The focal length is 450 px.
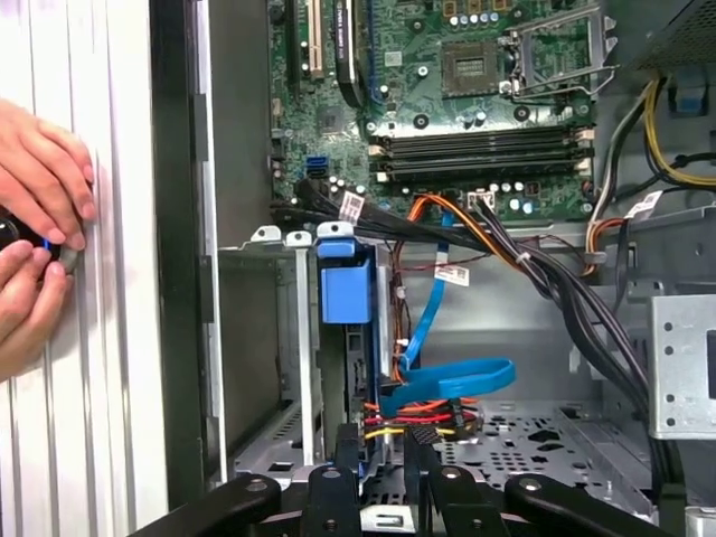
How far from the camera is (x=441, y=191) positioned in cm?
33.5

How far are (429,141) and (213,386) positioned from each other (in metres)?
0.233

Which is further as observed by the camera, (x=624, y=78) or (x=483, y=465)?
(x=624, y=78)

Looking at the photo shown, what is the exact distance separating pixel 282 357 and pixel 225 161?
0.178 meters

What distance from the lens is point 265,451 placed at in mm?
246

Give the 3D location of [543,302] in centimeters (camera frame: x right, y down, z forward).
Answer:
(14.8, 2.3, 35.0)

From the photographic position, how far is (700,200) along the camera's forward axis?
32.7 centimetres

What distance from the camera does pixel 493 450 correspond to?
0.930ft

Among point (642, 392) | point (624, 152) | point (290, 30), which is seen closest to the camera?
point (642, 392)

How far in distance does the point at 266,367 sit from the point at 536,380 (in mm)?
211

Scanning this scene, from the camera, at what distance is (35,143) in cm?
38.0

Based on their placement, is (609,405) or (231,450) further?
(609,405)

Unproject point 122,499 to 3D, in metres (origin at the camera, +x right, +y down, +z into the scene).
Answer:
(-0.213, 0.207, 0.402)

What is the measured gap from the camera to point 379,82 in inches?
13.73

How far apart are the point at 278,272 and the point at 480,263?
0.547ft

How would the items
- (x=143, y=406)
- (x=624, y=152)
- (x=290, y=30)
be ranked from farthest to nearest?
1. (x=143, y=406)
2. (x=290, y=30)
3. (x=624, y=152)

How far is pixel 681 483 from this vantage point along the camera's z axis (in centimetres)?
19.9

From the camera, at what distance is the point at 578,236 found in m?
0.334

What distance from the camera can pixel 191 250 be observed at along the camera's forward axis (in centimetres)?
20.5

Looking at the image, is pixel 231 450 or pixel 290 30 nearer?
pixel 231 450

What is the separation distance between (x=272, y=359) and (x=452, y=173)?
0.197m

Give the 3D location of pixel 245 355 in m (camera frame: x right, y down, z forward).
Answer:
(-0.072, 0.053, 0.291)

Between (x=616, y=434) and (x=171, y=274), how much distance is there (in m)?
0.298
